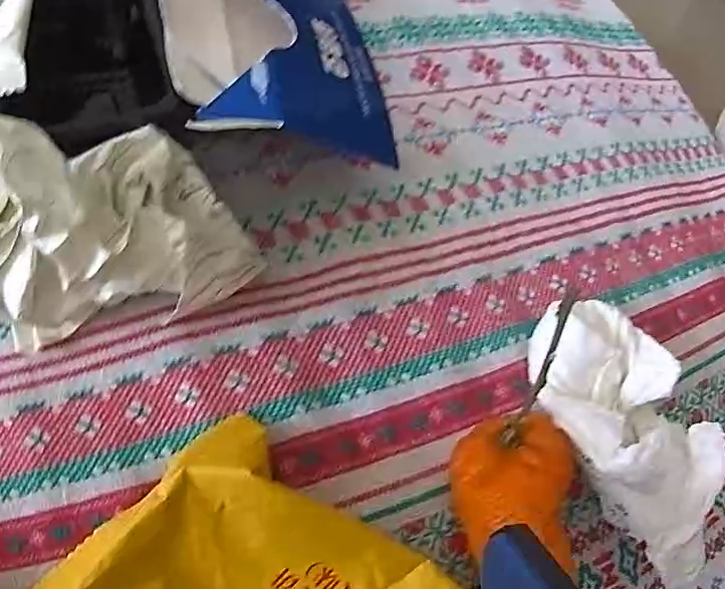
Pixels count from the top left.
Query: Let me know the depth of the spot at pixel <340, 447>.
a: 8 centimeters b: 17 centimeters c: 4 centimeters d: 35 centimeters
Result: b
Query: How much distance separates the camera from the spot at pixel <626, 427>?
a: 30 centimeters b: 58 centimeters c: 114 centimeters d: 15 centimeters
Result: d
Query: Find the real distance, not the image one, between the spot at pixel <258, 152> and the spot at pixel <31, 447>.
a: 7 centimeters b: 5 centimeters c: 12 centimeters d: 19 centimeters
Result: c
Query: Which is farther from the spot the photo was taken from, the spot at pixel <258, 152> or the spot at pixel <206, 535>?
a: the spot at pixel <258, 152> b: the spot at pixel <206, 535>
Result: a
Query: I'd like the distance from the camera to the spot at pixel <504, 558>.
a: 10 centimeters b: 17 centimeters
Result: a
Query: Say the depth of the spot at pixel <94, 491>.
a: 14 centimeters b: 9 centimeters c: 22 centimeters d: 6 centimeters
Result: a
